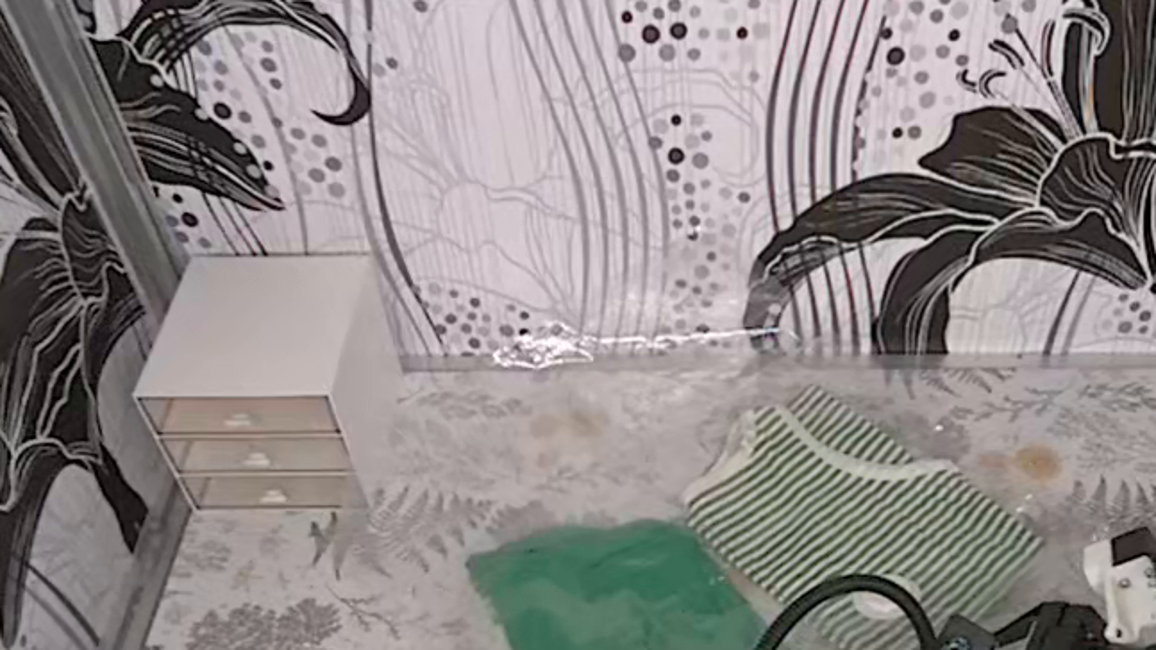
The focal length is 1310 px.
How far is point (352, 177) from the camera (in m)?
1.115
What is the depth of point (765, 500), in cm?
113.1
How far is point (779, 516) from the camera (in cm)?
112.0
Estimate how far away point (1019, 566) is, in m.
1.068
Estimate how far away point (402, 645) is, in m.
1.038
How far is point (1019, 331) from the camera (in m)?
1.253
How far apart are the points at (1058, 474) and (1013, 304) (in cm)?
18.2
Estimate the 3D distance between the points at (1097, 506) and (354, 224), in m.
0.696
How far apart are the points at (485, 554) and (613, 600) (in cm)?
12.4
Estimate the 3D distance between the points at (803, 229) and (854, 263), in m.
0.061
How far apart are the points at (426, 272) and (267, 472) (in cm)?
24.2
